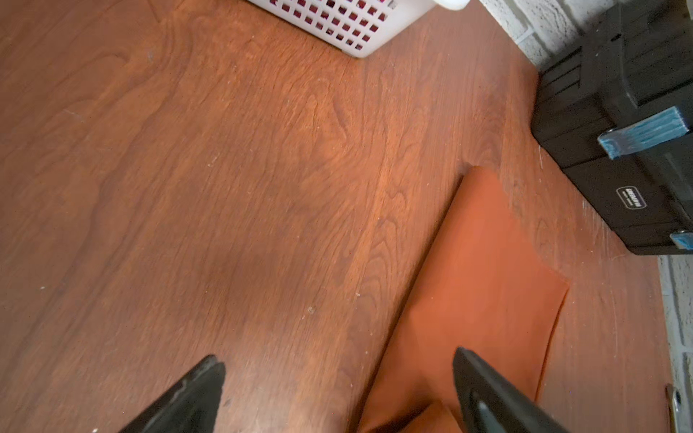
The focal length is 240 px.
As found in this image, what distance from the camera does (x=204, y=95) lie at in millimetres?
187

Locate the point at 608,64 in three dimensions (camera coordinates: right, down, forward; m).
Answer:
(0.372, -0.207, 0.338)

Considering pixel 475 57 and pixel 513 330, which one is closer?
pixel 513 330

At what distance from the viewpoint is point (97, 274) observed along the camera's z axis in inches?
5.64

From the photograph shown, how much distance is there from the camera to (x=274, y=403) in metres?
0.170

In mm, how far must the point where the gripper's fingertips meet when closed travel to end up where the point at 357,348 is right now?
120

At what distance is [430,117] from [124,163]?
29.8 centimetres

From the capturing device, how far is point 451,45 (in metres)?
0.345

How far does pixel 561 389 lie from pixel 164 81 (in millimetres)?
533

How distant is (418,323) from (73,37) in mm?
332

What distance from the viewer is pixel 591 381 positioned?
35.1 cm

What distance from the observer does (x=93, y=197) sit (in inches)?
5.85

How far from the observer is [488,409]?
74 millimetres

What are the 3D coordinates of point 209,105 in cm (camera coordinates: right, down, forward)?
(-10.2, -8.5, 18.7)

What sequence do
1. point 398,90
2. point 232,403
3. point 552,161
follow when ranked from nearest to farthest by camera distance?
point 232,403, point 398,90, point 552,161

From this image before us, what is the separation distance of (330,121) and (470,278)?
0.728ft

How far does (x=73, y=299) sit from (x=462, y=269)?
0.319 metres

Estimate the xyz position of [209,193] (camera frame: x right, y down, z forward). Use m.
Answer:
(-0.096, -0.020, 0.176)

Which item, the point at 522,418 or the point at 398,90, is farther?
the point at 398,90

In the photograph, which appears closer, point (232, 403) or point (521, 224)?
point (232, 403)

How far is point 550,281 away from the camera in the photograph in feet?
1.142

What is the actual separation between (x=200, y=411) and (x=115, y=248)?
12.4 cm

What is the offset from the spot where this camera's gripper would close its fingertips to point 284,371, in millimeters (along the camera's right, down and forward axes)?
(-42, 51, 82)

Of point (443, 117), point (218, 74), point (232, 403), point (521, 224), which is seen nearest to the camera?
point (232, 403)

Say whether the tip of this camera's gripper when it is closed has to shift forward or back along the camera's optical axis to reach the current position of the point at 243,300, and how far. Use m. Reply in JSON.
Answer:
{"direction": "forward", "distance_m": 0.078}

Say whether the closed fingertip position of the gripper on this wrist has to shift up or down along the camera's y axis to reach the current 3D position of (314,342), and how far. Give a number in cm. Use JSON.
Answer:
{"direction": "down", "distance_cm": 3.7}

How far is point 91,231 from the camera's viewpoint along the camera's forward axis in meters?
0.145
